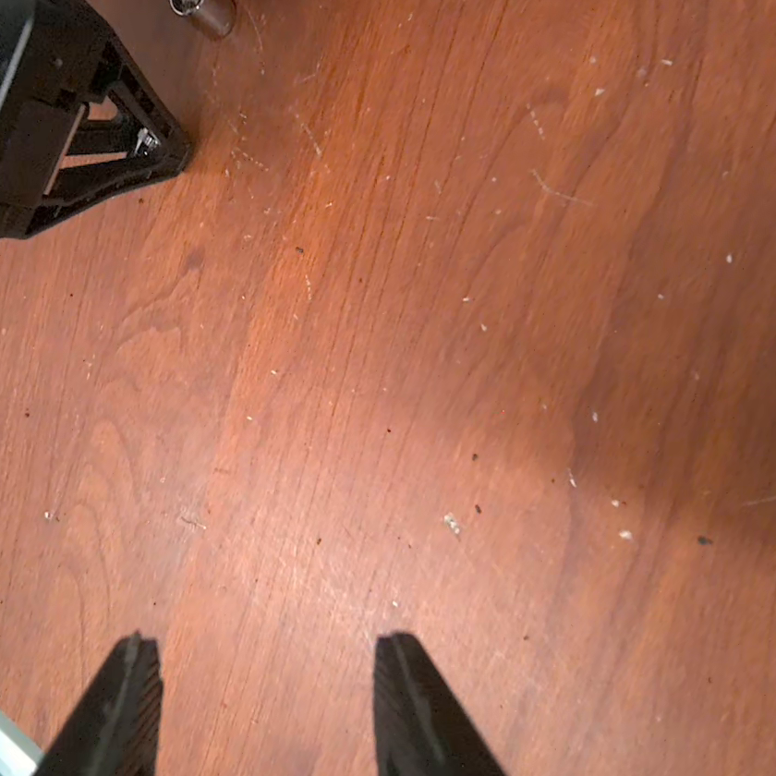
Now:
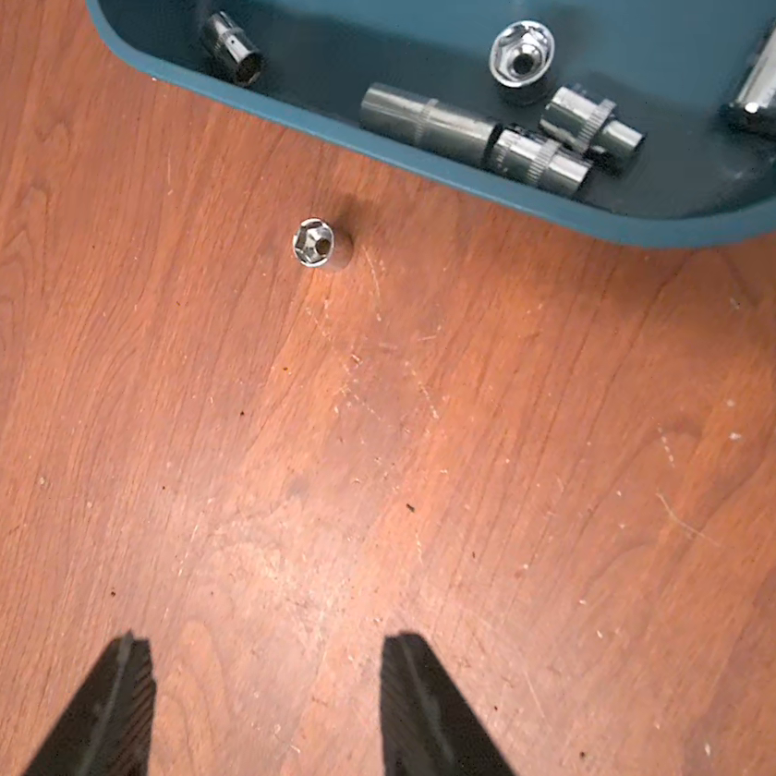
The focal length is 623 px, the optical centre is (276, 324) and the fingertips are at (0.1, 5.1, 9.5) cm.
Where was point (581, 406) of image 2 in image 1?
[453, 104]
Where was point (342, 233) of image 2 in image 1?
out of view
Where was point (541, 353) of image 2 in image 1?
[414, 62]
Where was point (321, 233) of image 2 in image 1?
out of view
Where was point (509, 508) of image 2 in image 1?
[391, 223]
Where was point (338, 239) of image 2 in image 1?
out of view
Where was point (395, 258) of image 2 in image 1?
[275, 9]
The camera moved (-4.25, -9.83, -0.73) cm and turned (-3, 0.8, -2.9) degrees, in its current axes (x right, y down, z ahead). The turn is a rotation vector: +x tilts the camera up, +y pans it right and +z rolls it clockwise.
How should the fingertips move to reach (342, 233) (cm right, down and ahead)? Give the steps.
Same point in image 1: out of view, so can't triangulate
Estimated depth ≈ 23.5 cm
Right of the camera ≈ 2.5 cm
Down from the camera ≈ -3.2 cm
Offset = (right, down, depth) - fingertips = (2.5, -3.2, 23.5) - (0.1, 5.1, 9.5) = (2.4, -8.3, 14.0) cm
Is that point where the fingertips would close? no
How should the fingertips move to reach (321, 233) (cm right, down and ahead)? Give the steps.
Same point in image 1: out of view, so can't triangulate
Estimated depth ≈ 23.0 cm
Right of the camera ≈ 1.7 cm
Down from the camera ≈ -3.2 cm
Offset = (right, down, depth) - fingertips = (1.7, -3.2, 23.0) - (0.1, 5.1, 9.5) = (1.6, -8.3, 13.5) cm
Is that point where the fingertips would close? no
